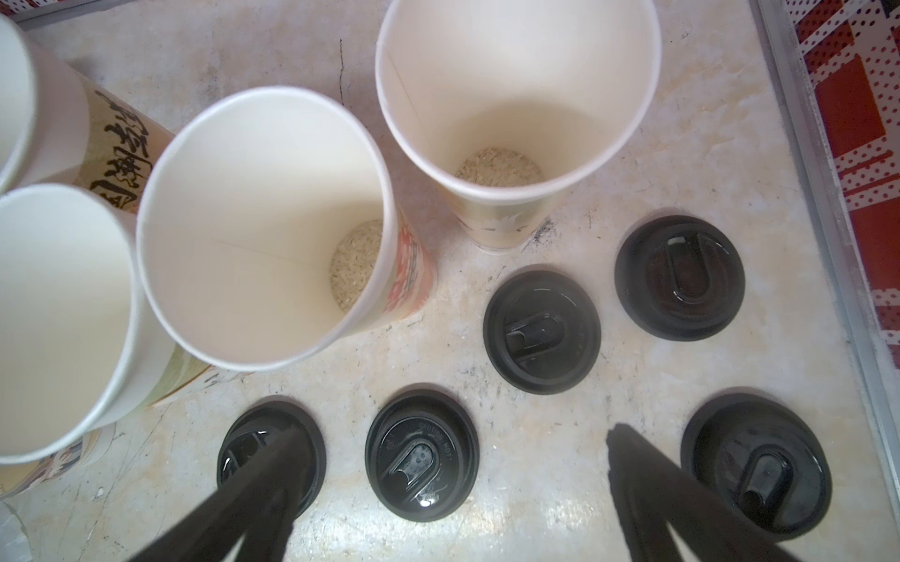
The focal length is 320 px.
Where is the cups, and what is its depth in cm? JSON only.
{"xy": [263, 228], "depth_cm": 15.6}
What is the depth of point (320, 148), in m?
0.13
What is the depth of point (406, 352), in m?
0.26
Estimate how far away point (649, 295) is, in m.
0.23
